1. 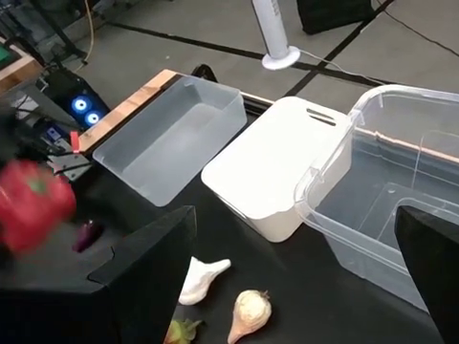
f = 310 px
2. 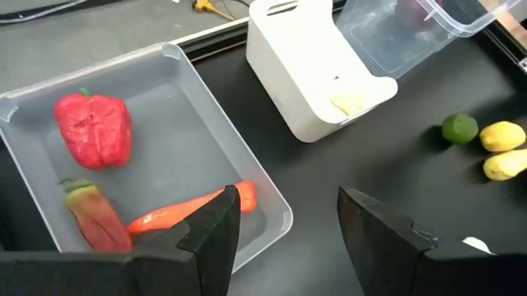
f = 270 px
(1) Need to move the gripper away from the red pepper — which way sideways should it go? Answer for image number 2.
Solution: Right
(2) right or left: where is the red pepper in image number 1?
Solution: Left
